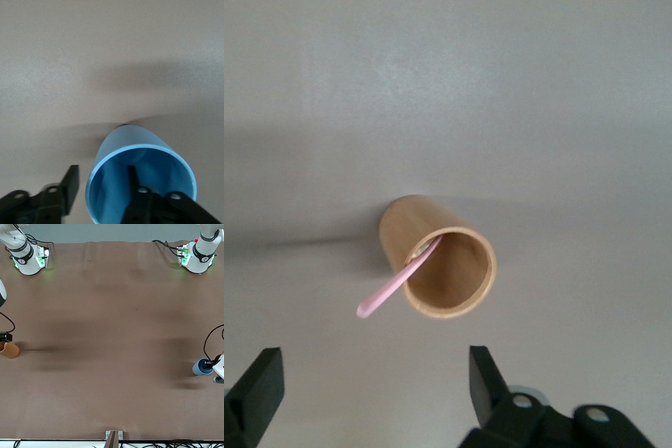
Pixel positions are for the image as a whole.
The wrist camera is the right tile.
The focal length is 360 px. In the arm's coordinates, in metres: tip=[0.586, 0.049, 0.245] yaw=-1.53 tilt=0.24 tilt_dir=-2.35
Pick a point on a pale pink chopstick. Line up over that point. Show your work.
Pale pink chopstick: pixel (394, 286)
Spot straight below the gripper: (350, 218)
Offset right in the picture ≈ 0.022 m
Offset up in the picture ≈ -0.004 m
Picture right, in the arm's axes = (cos(yaw), sin(yaw)) = (cos(-1.53), sin(-1.53)) = (0.041, -0.999)
Picture up, in the arm's axes = (-sin(yaw), cos(yaw)) = (0.999, 0.041)
Move = offset right × picture right + offset up × picture up = 0.022 × (0.041, -0.999) + (-0.004) × (0.999, 0.041) = (-0.003, -0.022) m
New position = tip + move = (0.586, 0.049) + (-0.003, -0.022) = (0.583, 0.027) m
Distance to move = √((-0.003)² + (-0.022)²) = 0.022 m
Lined up before the move (within 0.02 m)? 0.022 ≥ 0.02, so no
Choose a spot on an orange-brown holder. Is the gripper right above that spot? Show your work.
Orange-brown holder: pixel (446, 270)
Spot straight below the gripper: (350, 218)
Offset right in the picture ≈ 0.090 m
Offset up in the picture ≈ -0.043 m
Picture right, in the arm's axes = (cos(yaw), sin(yaw)) = (cos(-1.53), sin(-1.53)) = (0.041, -0.999)
Picture up, in the arm's axes = (-sin(yaw), cos(yaw)) = (0.999, 0.041)
Move = offset right × picture right + offset up × picture up = 0.090 × (0.041, -0.999) + (-0.043) × (0.999, 0.041) = (-0.039, -0.092) m
New position = tip + move = (0.586, 0.049) + (-0.039, -0.092) = (0.547, -0.043) m
Distance to move = √((-0.039)² + (-0.092)²) = 0.100 m
Lined up (within 0.02 m)? 0.100 ≥ 0.02, so no
